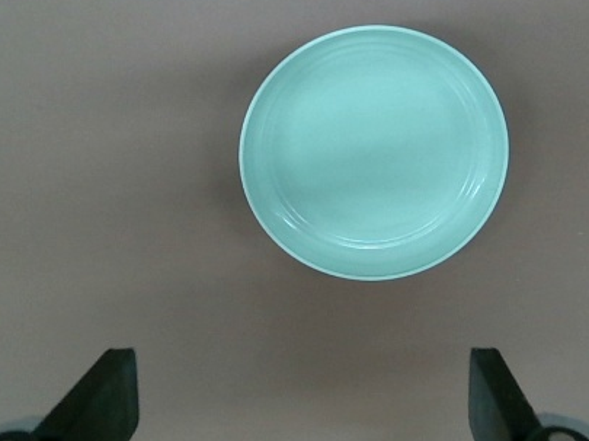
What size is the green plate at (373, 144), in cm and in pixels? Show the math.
Real span: about 19.5 cm
Opposite edges: (280, 245), (466, 59)
Span in pixels = sqrt((466 - 280)^2 + (245 - 59)^2) = 263 px
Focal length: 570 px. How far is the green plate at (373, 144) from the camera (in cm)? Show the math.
Distance = focal length * real span / span in pixels = 570 * 19.5 / 263 = 42.3 cm
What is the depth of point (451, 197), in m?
0.443
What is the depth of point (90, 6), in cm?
40.0
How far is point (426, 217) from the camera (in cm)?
45.0
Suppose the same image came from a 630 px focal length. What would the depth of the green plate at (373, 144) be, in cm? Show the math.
Distance = focal length * real span / span in pixels = 630 * 19.5 / 263 = 46.7 cm
